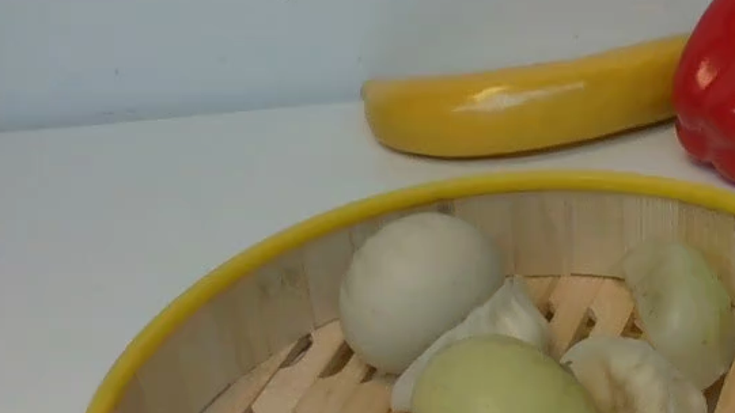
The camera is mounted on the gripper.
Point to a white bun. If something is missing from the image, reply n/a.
<420, 287>
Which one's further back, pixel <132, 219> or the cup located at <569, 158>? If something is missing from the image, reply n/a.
n/a
